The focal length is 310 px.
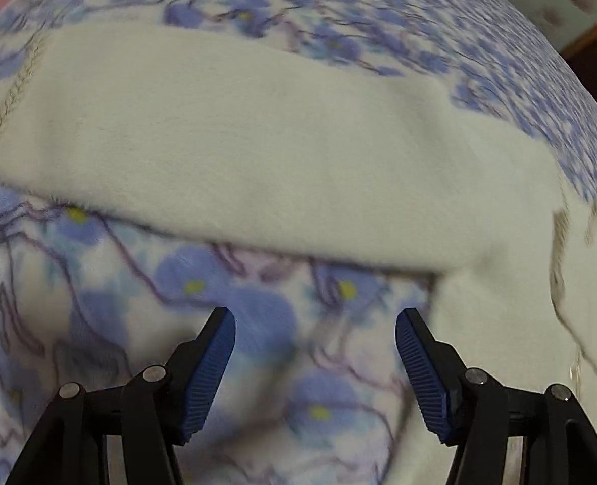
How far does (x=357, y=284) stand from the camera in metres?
0.206

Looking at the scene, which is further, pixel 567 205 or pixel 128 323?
pixel 567 205

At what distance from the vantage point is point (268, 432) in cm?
15.7

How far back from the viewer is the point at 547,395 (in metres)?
0.055

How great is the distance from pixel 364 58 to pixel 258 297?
0.849ft

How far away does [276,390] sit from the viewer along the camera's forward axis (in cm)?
16.7

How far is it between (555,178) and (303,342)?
43.9 cm

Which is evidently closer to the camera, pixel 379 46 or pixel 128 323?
pixel 128 323

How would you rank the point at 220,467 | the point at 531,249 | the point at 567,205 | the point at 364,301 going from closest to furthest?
the point at 220,467 → the point at 364,301 → the point at 531,249 → the point at 567,205

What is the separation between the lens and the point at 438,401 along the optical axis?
0.219ft

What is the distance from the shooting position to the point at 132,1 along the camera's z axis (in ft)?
0.629

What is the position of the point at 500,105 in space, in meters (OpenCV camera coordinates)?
(0.300, -0.204, 0.360)

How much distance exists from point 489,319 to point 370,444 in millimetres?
142

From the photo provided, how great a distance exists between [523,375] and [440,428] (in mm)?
264

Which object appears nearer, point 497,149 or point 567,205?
point 497,149

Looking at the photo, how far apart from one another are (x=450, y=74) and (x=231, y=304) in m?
0.382

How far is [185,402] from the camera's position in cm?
6.7

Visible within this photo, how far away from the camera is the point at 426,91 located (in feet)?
0.703

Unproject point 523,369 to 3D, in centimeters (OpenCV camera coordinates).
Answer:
(21.9, 12.8, 23.0)

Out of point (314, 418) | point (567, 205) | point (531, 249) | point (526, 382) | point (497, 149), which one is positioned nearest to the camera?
point (314, 418)

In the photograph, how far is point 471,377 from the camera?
0.226 feet

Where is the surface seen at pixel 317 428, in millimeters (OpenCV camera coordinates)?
(11, 115, 168)

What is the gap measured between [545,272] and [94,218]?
1.375 feet
